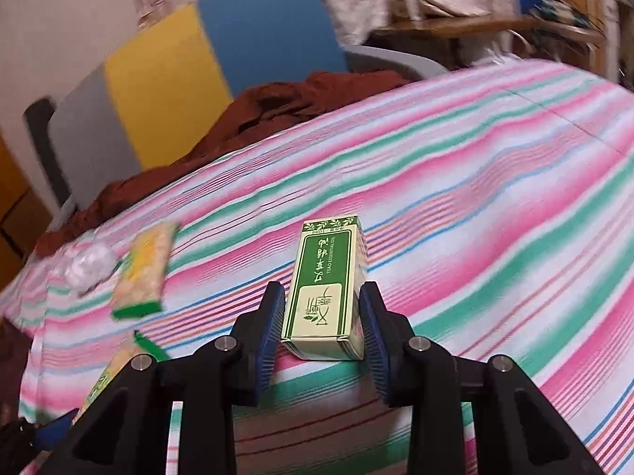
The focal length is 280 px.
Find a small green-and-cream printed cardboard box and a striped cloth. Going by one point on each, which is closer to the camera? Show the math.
Small green-and-cream printed cardboard box: pixel (321, 319), depth ≈ 11.3 cm
Striped cloth: pixel (526, 204), depth ≈ 15.3 cm
Compare the depths: 11.3 < 15.3
Closer to the camera: small green-and-cream printed cardboard box
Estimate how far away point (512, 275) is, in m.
0.123
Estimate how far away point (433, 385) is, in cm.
5.9
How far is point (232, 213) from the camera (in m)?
0.254
